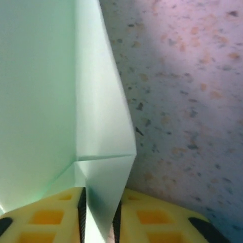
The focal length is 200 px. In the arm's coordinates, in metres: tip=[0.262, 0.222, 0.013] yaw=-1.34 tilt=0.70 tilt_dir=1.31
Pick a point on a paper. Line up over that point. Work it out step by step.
Paper: pixel (9, 91)
Spot straight below the gripper: (99, 197)
Error right in the picture ≈ -0.035 m
Error up in the picture ≈ 0.049 m
Picture right, in the arm's axes = (cos(yaw), sin(yaw)) = (cos(-1.34), sin(-1.34)) = (0.229, -0.973)
Picture up, in the arm's axes = (-sin(yaw), cos(yaw)) = (0.973, 0.229)
Move = error right × picture right + error up × picture up = -0.035 × (0.229, -0.973) + 0.049 × (0.973, 0.229) = (0.040, 0.045) m
Target = tip + move = (0.262, 0.222) + (0.040, 0.045) = (0.302, 0.267) m
Distance to move = √(0.040² + 0.045²) = 0.060 m
Lined up already (within 0.02 m)? 0.060 ≥ 0.02, so no
